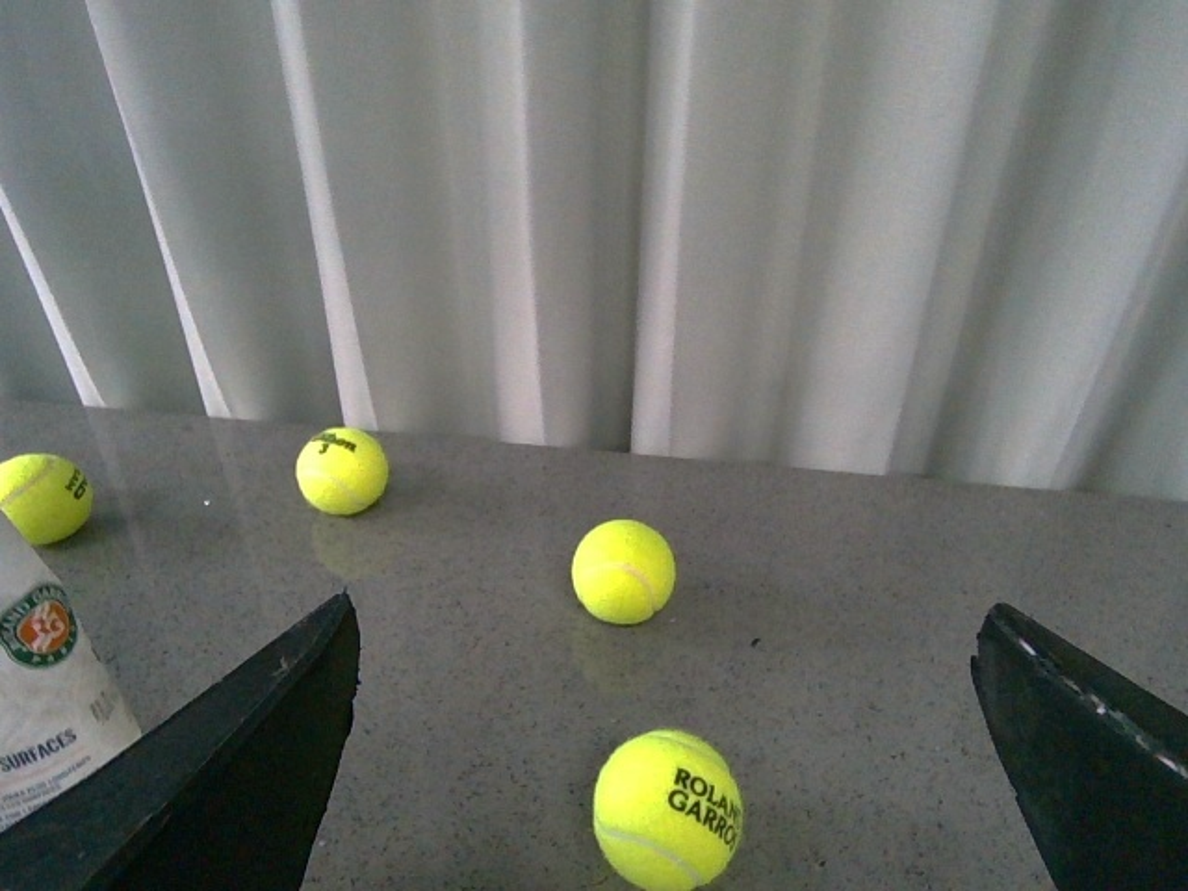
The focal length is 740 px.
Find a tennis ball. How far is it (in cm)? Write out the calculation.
Position in the image: (665, 793)
Endpoints: (594, 810), (741, 810)
Apparent span = 741 - 594 = 147 px
Physical span: about 6.3 cm
Distance = focal length * physical span / apparent span = 740 * 6.3 / 147 = 31.7 cm
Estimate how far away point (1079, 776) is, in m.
0.08
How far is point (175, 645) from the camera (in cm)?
47.0
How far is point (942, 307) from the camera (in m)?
0.60
